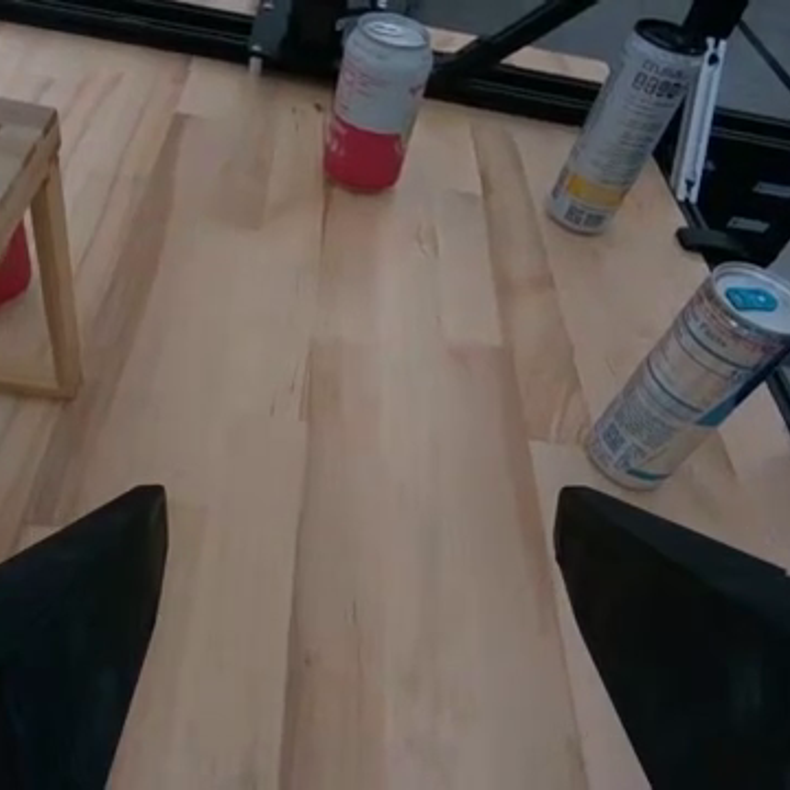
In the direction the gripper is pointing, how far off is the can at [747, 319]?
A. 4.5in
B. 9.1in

B.

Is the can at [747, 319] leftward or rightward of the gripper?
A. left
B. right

B.

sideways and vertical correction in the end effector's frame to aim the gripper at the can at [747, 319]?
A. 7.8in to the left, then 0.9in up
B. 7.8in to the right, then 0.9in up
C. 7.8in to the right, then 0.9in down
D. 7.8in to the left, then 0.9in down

C.

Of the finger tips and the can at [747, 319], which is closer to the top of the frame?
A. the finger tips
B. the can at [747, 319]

B.

